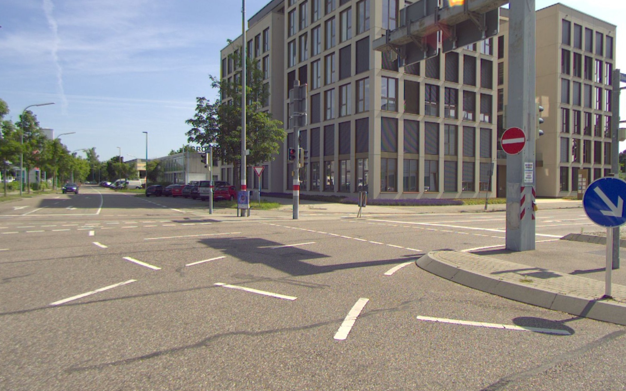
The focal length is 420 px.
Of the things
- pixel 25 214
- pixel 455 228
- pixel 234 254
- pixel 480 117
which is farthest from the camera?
pixel 480 117

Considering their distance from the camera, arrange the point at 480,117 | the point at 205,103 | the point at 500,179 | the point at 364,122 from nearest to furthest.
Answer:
the point at 205,103, the point at 364,122, the point at 480,117, the point at 500,179

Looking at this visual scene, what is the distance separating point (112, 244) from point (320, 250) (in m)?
4.71

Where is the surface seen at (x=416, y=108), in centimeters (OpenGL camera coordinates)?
(979, 796, -3979)

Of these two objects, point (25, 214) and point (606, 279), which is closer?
point (606, 279)

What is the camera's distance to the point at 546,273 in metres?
6.18

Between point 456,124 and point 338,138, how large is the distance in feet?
39.9

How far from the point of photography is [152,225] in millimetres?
14230

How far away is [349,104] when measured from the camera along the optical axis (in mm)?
39671

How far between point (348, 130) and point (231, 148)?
12322 mm

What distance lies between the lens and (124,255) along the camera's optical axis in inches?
313

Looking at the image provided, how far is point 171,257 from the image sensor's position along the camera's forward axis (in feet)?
26.1

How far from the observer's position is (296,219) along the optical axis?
17.7 metres

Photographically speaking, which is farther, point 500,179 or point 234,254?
point 500,179

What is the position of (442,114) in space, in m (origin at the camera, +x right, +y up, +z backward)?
(12.73, 7.66, -41.53)

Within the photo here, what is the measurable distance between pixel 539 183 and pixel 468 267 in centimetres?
5418

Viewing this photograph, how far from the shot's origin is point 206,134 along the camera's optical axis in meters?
32.6

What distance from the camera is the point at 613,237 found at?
1069 cm

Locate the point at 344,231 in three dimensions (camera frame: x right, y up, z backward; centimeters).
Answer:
(91, -101, -1219)

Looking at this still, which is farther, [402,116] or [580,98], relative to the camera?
[580,98]

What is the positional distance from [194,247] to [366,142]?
1169 inches

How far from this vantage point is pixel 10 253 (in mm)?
8121

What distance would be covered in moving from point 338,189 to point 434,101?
12661 mm
